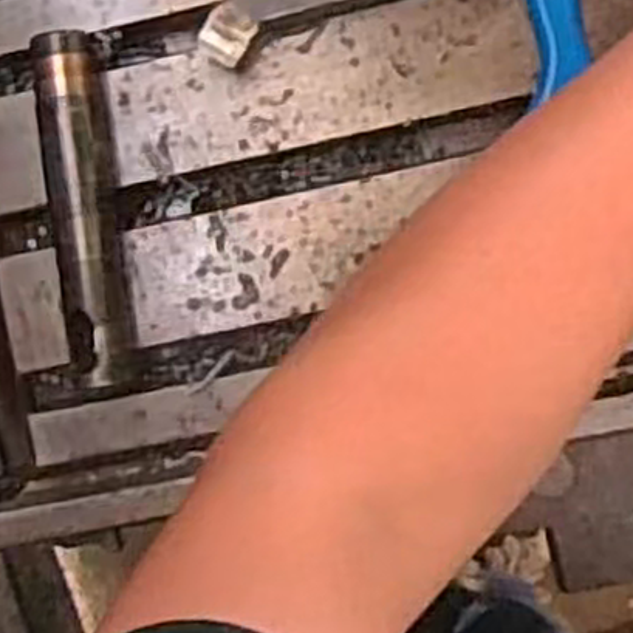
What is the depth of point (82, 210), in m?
0.451
